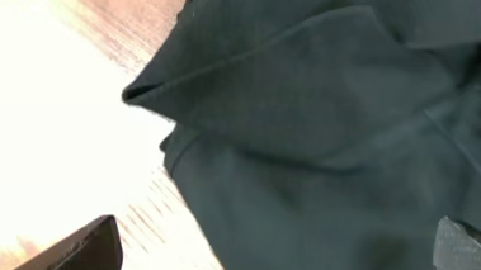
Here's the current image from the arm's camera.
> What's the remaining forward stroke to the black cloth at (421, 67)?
Roughly 11.8cm.
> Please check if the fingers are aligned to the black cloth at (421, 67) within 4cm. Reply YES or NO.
NO.
